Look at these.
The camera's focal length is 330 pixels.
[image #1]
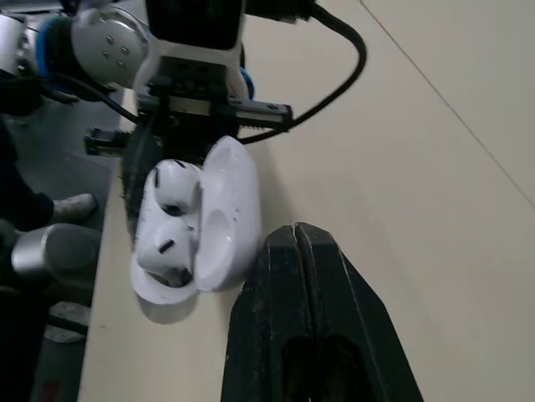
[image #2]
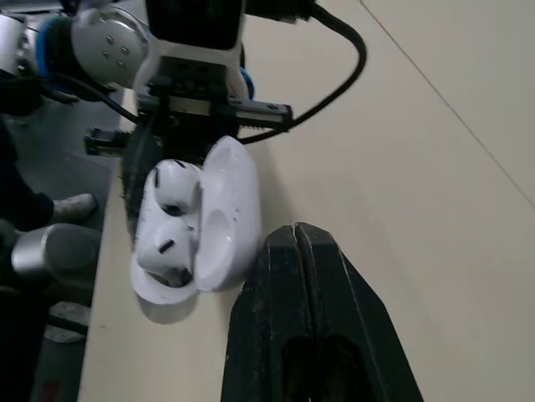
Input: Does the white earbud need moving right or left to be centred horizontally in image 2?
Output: right
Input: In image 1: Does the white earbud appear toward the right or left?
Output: left
